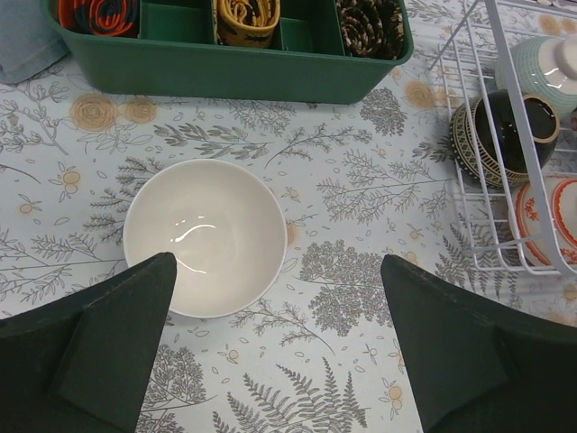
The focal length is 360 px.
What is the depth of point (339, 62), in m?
0.31
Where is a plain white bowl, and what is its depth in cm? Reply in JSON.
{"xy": [205, 236], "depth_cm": 31.5}
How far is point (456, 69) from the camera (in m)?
0.45
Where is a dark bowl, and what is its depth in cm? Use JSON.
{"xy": [505, 131], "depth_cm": 34.3}
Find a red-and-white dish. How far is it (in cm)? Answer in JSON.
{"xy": [567, 206], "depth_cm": 34.8}
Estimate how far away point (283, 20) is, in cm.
39.8
